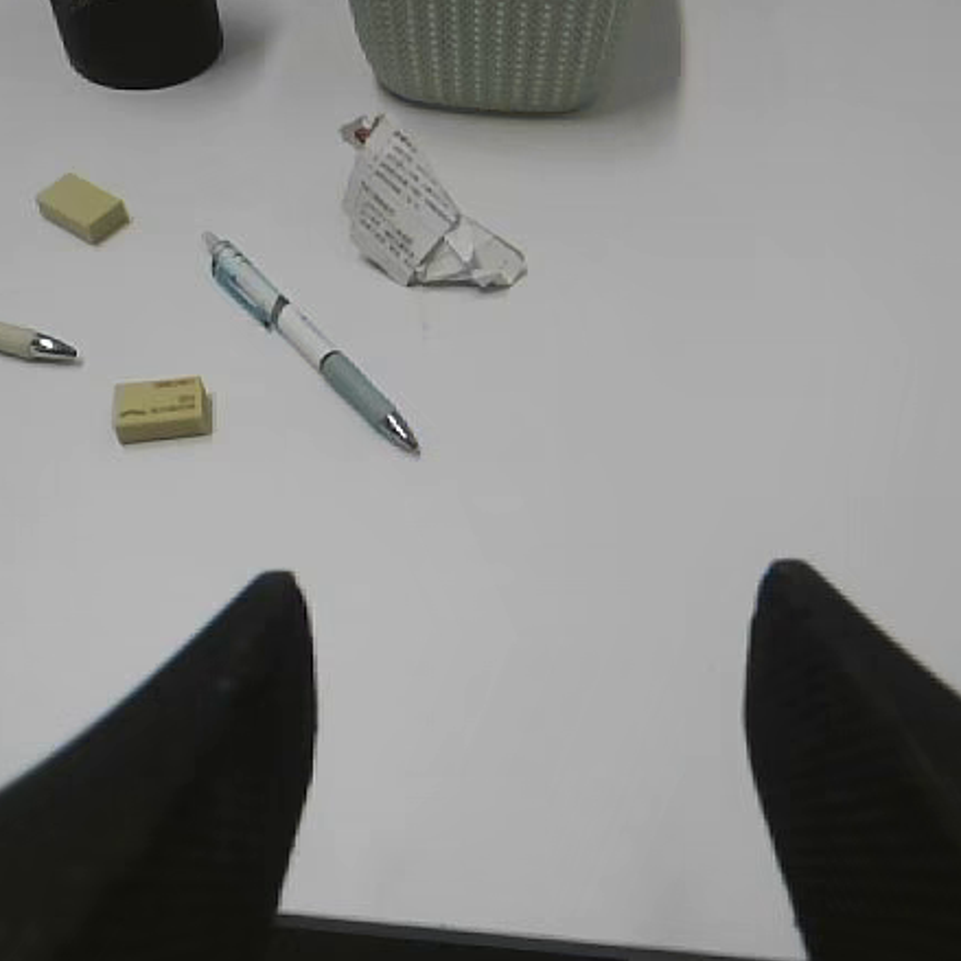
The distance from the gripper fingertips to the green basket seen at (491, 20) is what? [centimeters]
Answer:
around 42 centimeters
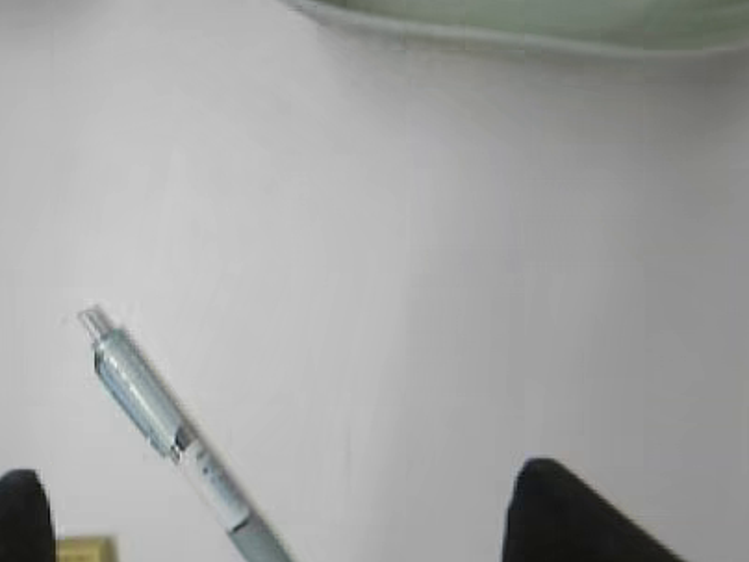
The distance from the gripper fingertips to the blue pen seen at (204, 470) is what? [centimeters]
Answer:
around 20 centimeters
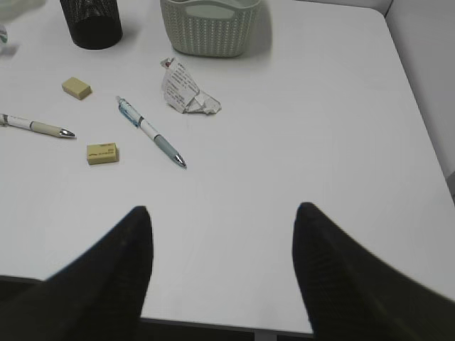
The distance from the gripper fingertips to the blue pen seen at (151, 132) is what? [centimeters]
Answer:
around 33 centimeters
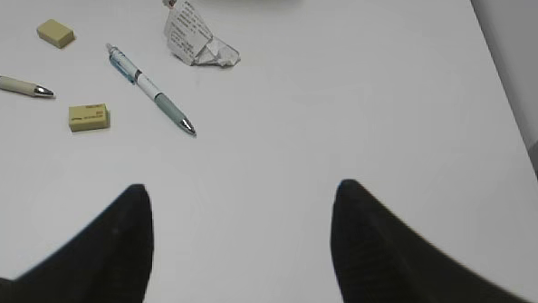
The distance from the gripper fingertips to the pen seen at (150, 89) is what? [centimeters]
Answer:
around 33 centimeters
